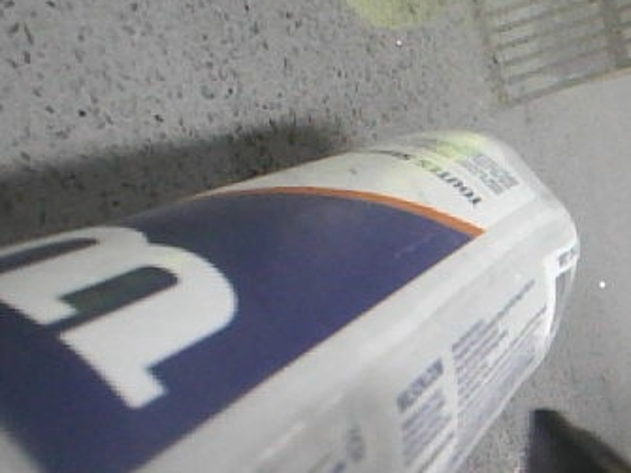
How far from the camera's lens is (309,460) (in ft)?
0.379

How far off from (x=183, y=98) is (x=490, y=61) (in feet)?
0.743

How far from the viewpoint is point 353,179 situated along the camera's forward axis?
17.2cm

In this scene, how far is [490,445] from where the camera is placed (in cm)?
34.6

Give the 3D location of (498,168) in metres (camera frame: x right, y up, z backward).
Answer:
(0.042, 0.015, -0.211)

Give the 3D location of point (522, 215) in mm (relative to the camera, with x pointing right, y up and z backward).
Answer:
(45, 5, -202)

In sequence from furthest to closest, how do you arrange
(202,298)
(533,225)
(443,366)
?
(533,225), (443,366), (202,298)

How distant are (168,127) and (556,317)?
0.339 feet

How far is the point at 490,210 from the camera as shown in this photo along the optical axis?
190mm

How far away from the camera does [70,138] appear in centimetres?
19.8

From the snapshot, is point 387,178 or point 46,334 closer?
point 46,334

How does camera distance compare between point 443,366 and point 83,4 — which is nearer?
point 443,366

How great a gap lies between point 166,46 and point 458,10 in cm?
20.3

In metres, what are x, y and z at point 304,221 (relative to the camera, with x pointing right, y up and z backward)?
(-0.002, 0.002, -0.147)

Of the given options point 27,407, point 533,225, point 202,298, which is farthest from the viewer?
point 533,225

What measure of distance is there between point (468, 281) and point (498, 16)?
11.94 inches

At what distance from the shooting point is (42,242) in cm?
12.9

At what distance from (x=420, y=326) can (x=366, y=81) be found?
0.595 ft

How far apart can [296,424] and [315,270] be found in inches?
1.13

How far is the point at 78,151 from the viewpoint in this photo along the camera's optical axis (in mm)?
198

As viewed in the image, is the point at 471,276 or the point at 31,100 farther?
the point at 31,100

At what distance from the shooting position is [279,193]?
15.7 cm

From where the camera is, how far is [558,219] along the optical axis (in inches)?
8.75
